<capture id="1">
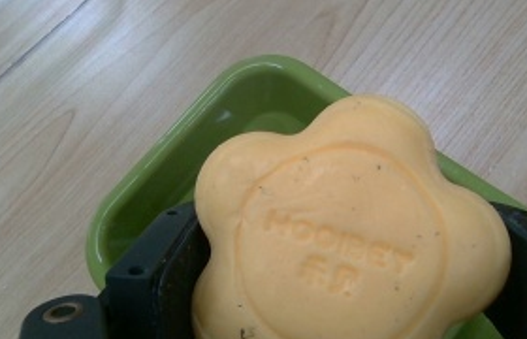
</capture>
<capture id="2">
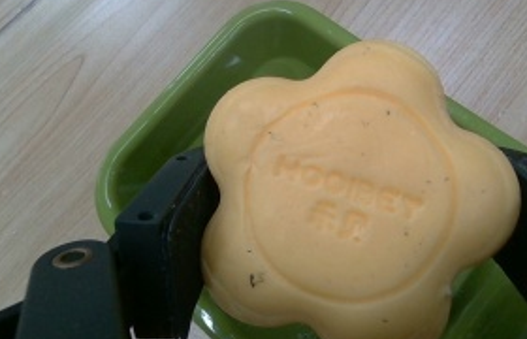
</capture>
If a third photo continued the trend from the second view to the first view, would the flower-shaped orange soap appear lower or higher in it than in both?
lower

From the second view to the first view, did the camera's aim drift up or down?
up

